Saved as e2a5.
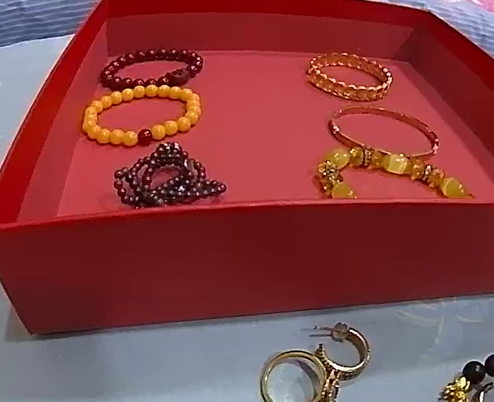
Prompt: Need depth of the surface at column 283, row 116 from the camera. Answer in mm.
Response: 255 mm

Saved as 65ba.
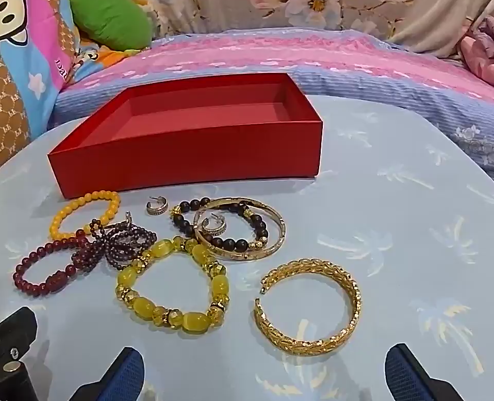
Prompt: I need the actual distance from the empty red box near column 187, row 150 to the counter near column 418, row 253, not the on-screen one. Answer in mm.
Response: 187 mm

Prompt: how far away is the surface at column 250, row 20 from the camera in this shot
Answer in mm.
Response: 1162 mm

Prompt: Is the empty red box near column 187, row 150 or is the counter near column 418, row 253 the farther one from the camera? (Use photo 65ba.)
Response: the empty red box

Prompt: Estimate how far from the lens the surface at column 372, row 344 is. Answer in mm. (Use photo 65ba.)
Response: 137 mm

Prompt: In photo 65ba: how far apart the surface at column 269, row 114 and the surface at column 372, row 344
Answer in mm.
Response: 334 mm

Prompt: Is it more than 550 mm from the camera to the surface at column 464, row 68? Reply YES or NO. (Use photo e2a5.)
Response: NO

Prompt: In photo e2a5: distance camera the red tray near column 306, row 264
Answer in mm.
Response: 134 mm

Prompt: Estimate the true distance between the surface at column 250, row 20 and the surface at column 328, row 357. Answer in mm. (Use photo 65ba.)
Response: 1313 mm

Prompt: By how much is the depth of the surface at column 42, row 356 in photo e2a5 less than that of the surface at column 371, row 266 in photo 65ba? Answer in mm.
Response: 46 mm

